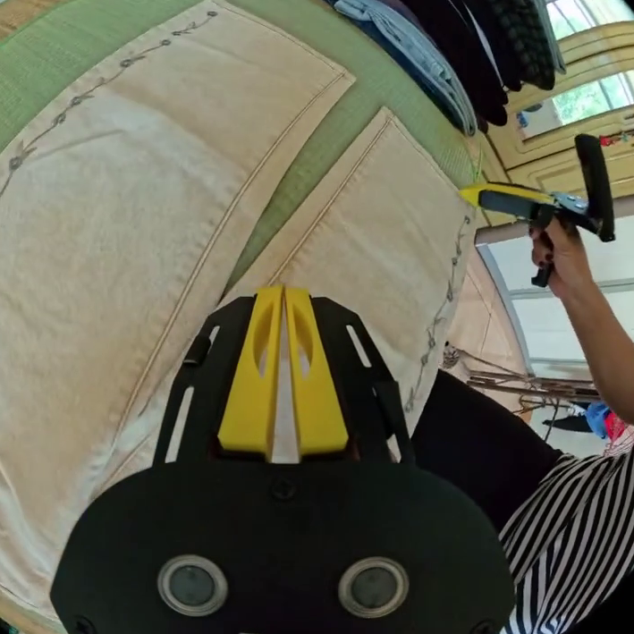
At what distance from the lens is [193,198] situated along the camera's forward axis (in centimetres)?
15.8

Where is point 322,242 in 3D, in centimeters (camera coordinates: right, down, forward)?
(0.5, -6.3, 20.9)

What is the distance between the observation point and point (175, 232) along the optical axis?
151mm

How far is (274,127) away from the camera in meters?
0.19

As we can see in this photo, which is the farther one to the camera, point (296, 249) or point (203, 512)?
point (296, 249)

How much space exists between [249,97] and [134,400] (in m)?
0.28

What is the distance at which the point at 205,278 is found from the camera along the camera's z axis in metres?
0.16

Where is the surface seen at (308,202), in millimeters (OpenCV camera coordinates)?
(-6, -100, 206)

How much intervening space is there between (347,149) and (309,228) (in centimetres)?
11.7

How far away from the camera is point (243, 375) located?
0.259 feet

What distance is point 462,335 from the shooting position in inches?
61.92

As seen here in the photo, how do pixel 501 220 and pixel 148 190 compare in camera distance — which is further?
pixel 501 220

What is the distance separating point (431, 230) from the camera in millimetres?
299

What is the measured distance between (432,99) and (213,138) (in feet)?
1.64

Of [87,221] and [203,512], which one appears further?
[87,221]

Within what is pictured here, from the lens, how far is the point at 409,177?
287 mm

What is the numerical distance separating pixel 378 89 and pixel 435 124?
0.14 meters

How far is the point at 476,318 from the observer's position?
1.73 meters

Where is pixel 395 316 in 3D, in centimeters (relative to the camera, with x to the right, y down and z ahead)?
(8.0, 0.0, 25.0)

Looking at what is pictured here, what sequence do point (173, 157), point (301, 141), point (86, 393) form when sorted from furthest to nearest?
point (301, 141)
point (173, 157)
point (86, 393)

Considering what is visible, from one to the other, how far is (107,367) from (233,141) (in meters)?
0.20

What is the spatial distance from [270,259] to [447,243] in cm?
26.2

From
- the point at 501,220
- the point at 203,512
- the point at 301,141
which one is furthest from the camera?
the point at 501,220
